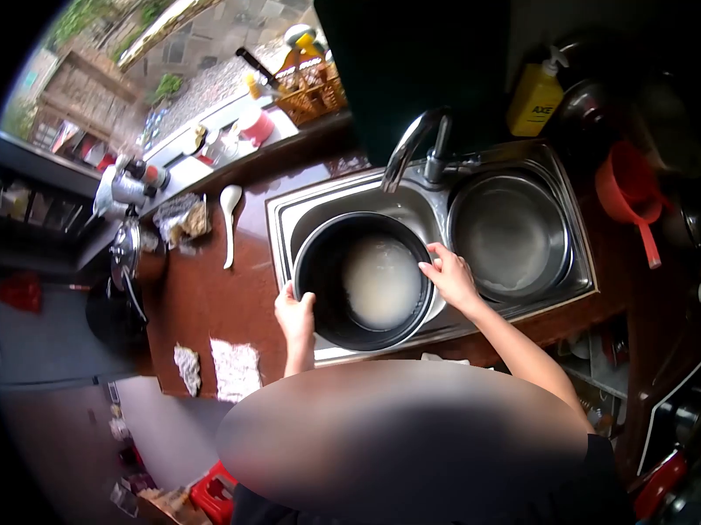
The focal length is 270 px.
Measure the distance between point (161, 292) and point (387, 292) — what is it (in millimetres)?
745

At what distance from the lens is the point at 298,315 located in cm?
39.8

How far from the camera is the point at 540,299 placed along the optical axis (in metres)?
0.509

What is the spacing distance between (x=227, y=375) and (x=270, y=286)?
287 mm

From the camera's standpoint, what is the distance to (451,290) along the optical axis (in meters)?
0.373

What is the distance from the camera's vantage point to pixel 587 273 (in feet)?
1.573

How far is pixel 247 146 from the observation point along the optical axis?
2.000ft

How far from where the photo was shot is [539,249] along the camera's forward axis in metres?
0.592

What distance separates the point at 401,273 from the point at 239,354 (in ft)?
1.525

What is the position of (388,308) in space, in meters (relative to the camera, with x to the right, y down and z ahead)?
(0.073, 0.091, 0.518)

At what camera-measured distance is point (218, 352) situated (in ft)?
2.137

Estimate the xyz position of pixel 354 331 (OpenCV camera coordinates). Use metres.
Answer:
(0.006, 0.141, 0.539)

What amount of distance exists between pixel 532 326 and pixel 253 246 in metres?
0.706

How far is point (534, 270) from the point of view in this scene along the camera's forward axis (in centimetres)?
58.6

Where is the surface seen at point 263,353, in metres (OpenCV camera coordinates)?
(-0.224, 0.226, 0.631)

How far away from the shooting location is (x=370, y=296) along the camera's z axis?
53.6 centimetres
